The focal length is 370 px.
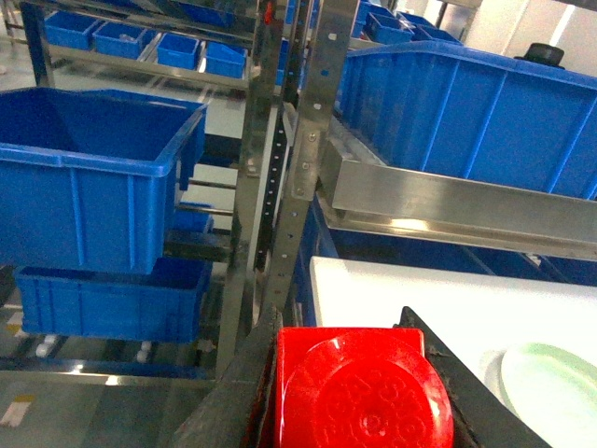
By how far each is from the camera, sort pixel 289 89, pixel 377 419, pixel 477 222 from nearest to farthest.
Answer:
1. pixel 377 419
2. pixel 477 222
3. pixel 289 89

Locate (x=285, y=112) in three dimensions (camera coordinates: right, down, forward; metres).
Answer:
(-0.053, -0.352, 1.089)

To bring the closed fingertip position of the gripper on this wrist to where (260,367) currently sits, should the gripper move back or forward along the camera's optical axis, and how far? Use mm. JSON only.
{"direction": "back", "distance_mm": 30}

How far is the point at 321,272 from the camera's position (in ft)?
1.86

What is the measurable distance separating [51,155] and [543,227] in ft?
2.16

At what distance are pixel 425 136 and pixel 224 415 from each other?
474 millimetres

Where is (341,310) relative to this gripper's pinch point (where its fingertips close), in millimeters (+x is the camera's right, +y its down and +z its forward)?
(43, 83, 406)

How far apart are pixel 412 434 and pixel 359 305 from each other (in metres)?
0.47

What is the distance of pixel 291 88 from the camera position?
1.14 m

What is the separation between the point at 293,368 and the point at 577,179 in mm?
605

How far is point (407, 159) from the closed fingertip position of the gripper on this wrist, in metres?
0.43

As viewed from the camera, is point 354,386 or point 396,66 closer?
point 354,386

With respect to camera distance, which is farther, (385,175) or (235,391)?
(385,175)

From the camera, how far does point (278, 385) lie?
0.230 ft

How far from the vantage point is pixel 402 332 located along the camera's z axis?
81mm

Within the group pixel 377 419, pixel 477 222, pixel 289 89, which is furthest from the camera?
pixel 289 89

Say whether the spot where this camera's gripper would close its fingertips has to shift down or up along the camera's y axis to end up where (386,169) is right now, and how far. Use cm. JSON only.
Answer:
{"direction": "up", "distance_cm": 10.5}

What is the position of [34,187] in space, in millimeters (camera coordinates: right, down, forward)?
(-319, -54, 439)

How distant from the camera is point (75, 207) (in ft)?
1.50

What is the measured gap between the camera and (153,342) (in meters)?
0.96

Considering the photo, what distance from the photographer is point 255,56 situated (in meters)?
0.53

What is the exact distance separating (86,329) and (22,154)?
64.3 centimetres

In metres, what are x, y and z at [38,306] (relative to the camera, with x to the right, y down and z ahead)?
(-0.628, 0.176, 0.877)

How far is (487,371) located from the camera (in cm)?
46.8

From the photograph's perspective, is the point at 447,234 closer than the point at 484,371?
No

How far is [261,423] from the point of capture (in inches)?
2.70

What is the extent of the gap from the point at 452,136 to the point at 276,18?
277 mm
